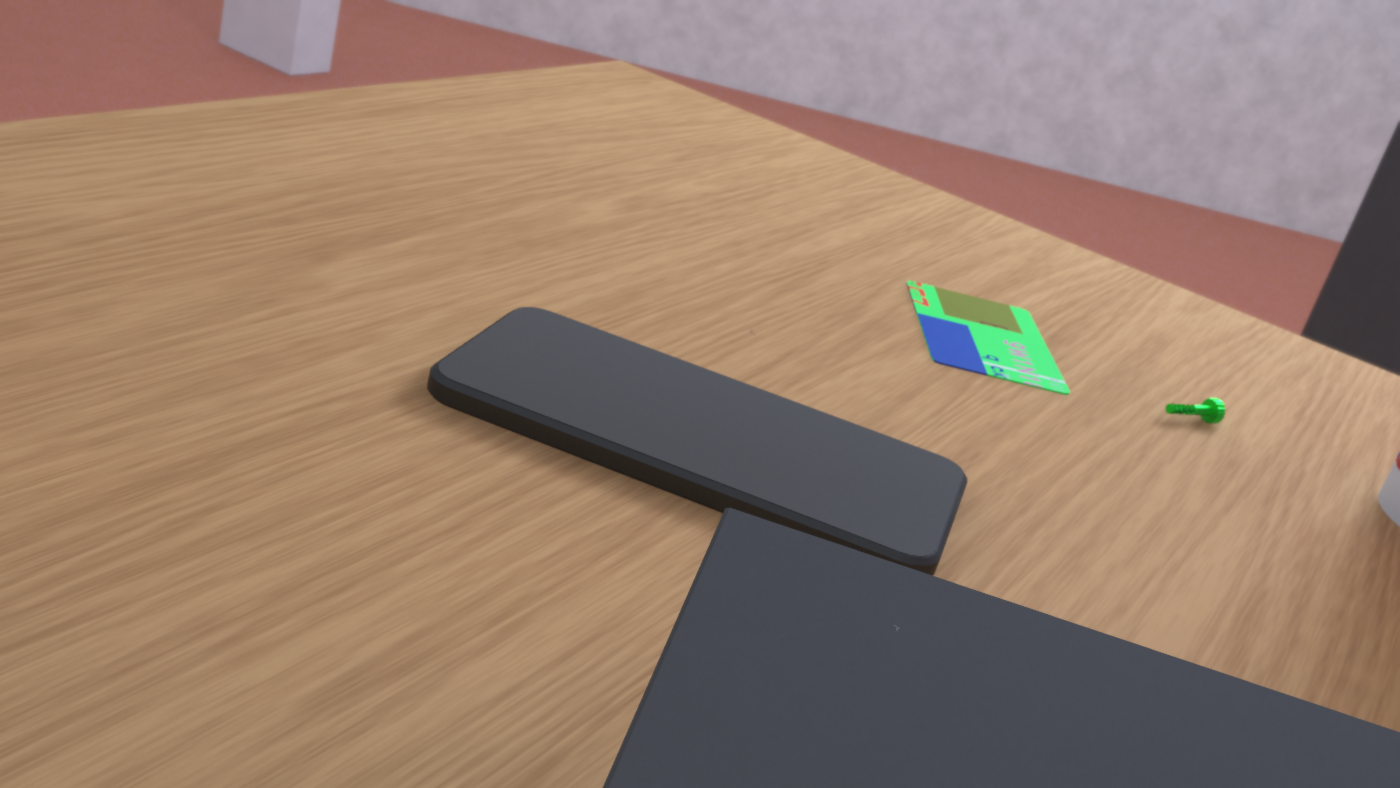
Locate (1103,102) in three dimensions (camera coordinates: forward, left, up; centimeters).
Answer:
(387.2, -103.6, 74.8)

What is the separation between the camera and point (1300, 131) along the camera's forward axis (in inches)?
154.14

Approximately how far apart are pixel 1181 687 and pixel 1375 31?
402.0 cm

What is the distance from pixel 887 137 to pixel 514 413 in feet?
11.386

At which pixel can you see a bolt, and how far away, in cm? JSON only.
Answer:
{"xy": [1205, 410], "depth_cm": 56.7}

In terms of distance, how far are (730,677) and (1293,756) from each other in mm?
98

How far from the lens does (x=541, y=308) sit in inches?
19.09

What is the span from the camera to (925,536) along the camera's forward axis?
0.410m

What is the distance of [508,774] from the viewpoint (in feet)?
0.962

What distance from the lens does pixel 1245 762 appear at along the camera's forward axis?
24.5 centimetres

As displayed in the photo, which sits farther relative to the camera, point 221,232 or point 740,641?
point 221,232

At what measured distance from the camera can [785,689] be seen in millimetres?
230

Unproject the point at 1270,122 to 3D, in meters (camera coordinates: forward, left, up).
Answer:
(3.903, -1.476, 0.703)

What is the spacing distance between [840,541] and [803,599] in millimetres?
147

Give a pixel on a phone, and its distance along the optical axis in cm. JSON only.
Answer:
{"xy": [703, 435], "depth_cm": 43.2}

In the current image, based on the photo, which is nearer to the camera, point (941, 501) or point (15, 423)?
point (15, 423)

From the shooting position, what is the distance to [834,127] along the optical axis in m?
3.737

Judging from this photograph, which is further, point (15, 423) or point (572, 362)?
point (572, 362)

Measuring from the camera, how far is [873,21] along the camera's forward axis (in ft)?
12.375
